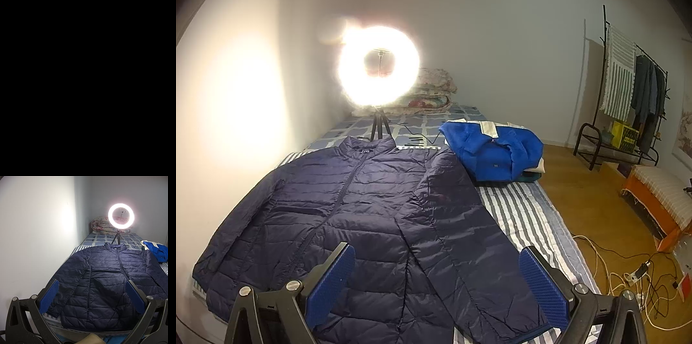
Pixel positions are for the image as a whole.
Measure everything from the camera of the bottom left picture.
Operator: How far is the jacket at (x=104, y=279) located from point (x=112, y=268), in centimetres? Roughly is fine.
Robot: Roughly 13 cm.
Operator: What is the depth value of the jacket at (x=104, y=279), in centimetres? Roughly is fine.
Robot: Roughly 44 cm.
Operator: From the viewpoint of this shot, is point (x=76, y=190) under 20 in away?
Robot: No.
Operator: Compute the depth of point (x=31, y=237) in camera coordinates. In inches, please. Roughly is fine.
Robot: Roughly 12 in.
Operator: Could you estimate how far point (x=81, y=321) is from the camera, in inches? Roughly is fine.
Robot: Roughly 10 in.
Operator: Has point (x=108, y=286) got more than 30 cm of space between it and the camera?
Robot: Yes.
